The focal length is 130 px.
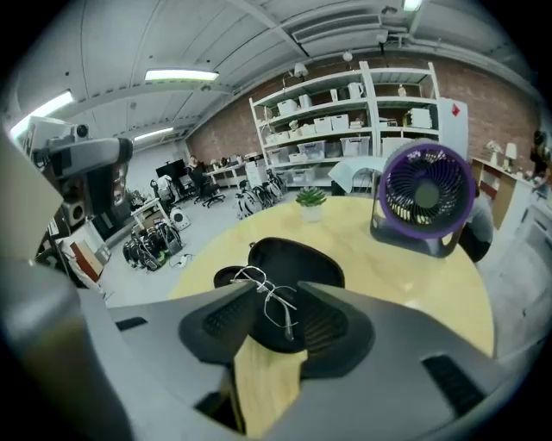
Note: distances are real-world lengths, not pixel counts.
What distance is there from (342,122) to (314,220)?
2048 millimetres

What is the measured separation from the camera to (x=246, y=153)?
3469 mm

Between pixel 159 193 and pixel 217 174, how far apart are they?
2057 mm

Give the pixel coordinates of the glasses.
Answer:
[273, 301]

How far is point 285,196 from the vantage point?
8.009 ft

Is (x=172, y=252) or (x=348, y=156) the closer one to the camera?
(x=172, y=252)

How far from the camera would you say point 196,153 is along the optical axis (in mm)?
4656

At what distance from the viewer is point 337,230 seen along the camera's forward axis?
27.2 cm

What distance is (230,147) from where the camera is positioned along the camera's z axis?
3.626m

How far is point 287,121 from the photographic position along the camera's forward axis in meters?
2.159

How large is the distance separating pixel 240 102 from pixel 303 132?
2.295m

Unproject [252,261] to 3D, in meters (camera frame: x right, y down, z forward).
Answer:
(-0.043, 0.079, 0.229)

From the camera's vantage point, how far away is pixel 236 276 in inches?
7.58

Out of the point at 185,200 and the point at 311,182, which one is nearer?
the point at 311,182

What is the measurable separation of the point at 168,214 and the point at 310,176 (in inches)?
124.85

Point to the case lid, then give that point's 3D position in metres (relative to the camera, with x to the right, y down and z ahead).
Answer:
[293, 257], at (0.029, 0.064, 0.204)

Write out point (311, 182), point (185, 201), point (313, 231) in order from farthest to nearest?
point (185, 201) → point (311, 182) → point (313, 231)

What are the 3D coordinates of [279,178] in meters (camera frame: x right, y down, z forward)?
(0.075, -0.774, 2.467)

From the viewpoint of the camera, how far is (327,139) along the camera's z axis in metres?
2.069
